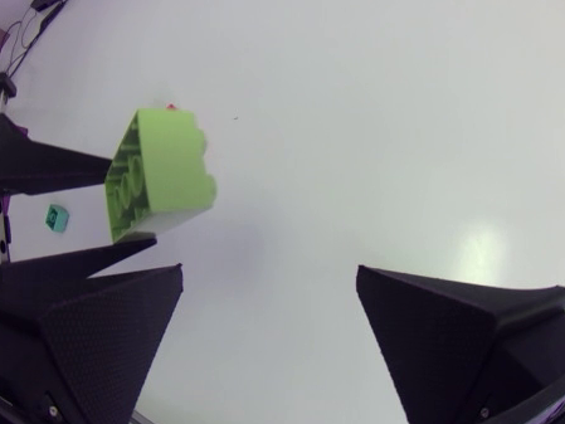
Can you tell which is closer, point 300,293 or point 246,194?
point 300,293

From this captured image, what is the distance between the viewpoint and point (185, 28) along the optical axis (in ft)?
1.07

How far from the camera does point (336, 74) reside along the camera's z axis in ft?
0.88

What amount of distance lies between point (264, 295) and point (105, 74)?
1.337 feet

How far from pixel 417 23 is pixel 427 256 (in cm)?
25.9

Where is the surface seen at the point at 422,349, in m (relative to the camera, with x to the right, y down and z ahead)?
(0.039, 0.038, 0.066)

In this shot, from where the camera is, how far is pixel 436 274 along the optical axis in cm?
22.7

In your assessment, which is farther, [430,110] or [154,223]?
[430,110]

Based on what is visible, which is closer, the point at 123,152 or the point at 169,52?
the point at 123,152

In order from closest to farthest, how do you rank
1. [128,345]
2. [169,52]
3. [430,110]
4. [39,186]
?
[128,345] → [39,186] → [430,110] → [169,52]

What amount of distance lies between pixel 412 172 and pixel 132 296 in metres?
0.24

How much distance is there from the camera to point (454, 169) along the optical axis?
0.760ft

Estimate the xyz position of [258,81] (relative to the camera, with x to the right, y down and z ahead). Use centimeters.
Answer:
(-2.5, -14.1, 28.7)

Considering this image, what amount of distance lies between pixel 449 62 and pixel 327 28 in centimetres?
14.3

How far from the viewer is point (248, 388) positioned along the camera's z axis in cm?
25.3

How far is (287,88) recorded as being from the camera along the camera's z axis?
10.94 inches

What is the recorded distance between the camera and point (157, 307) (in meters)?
0.09

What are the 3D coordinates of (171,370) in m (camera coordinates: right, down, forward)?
(-0.124, 0.182, 0.274)

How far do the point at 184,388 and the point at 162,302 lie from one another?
0.25 metres

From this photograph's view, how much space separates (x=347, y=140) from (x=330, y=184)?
1.79 inches

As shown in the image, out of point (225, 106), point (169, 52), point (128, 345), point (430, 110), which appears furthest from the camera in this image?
point (169, 52)

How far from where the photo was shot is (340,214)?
0.829 ft

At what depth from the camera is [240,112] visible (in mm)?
286
